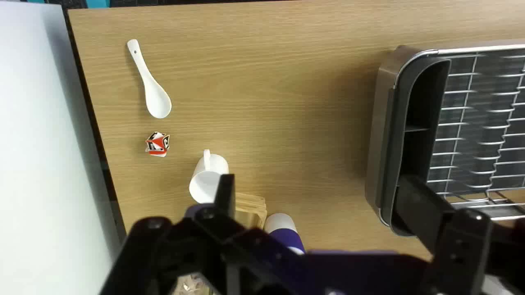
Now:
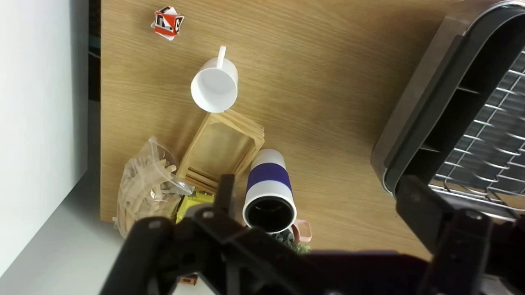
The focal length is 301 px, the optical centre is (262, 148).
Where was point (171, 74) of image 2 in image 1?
[173, 179]
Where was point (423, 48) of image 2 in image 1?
[375, 94]
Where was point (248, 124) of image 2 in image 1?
[248, 201]
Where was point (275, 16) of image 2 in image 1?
[241, 110]
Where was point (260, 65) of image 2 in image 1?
[243, 150]
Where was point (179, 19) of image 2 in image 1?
[165, 138]
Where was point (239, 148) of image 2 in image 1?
[249, 220]
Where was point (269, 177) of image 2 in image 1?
hidden
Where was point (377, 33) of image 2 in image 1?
[331, 95]
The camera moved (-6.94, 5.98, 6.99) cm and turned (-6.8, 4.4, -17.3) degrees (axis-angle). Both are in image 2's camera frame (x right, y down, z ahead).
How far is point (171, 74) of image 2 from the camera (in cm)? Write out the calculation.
Match in image 1: (173, 179)
Lens distortion: small
Corrected for the turn = (173, 179) rotated by (6.8, -4.4, 17.3) degrees = (148, 112)
Disparity in y = 112 - 74 = 38 px
Pixels from centre = 112 - 148 = -36 px
Depth = (focal length * move down - pixels from centre * move ahead) / disparity = (301 * 5.98 - (-36) * 6.99) / 38 = (1799.98 - (-251.64)) / 38 = 2051.62 / 38 = 54.0 cm
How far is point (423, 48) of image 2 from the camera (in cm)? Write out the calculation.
Match in image 1: (375, 94)
Lens distortion: small
Corrected for the turn = (375, 94) rotated by (6.8, -4.4, 17.3) degrees = (368, 92)
Disparity in x = 368 - 423 = -55 px
Pixels from centre = 368 - 262 = 106 px
Depth = (focal length * move right - pixels from centre * move ahead) / disparity = (301 * (-6.94) - 106 * 6.99) / (-55) = (-2088.94 - 740.94) / (-55) = -2829.88 / (-55) = 51.5 cm
